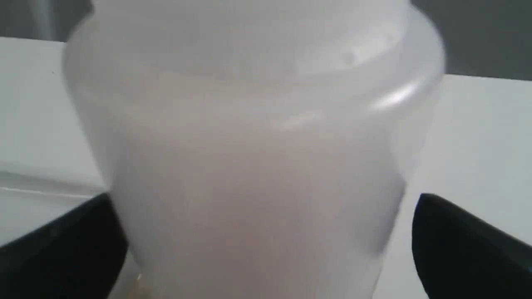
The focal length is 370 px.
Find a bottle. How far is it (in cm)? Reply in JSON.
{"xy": [257, 166], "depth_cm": 22.9}
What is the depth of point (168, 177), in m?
0.225
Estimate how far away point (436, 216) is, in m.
0.100
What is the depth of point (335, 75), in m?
0.330
